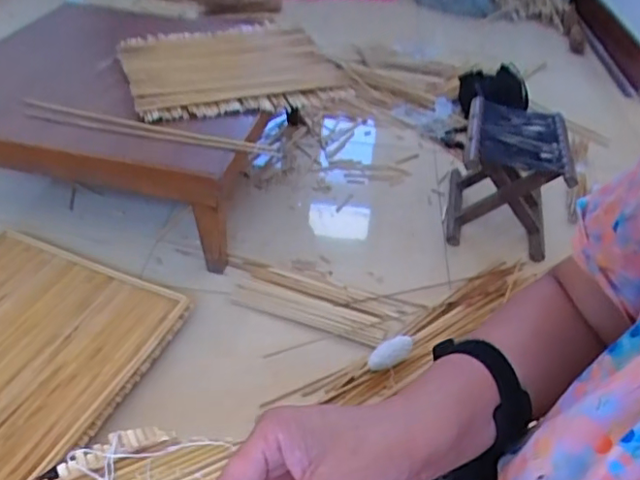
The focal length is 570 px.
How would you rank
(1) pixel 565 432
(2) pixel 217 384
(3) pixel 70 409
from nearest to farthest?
(1) pixel 565 432 → (3) pixel 70 409 → (2) pixel 217 384

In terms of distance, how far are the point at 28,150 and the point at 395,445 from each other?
0.874 m

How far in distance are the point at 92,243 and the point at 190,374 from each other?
0.353 meters

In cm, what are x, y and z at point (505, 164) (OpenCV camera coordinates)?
(37.1, -15.1, 114.5)

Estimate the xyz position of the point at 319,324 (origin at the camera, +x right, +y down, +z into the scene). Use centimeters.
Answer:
(-0.1, 14.2, 96.7)

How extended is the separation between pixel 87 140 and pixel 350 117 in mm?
726

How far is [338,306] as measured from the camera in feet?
3.287

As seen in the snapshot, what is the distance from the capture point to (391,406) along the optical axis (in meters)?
0.313

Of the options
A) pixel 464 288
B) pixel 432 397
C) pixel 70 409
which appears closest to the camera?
pixel 432 397

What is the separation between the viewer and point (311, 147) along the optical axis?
143.9 cm

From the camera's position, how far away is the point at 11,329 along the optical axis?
88.4 centimetres

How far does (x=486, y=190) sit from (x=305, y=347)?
23.33 inches

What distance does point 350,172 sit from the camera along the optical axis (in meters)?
1.366

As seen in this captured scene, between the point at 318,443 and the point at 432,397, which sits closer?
the point at 318,443

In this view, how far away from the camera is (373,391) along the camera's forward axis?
89.0 centimetres

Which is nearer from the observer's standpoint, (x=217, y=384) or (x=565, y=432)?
(x=565, y=432)

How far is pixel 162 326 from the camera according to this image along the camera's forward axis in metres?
0.902

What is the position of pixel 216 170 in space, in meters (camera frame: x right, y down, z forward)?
(-0.202, -0.137, 1.120)

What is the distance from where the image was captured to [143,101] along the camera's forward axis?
0.964m

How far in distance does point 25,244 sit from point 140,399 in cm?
38.7

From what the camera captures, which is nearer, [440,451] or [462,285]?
[440,451]

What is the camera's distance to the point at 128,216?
45.92 inches

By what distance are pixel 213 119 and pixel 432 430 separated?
86.4 centimetres
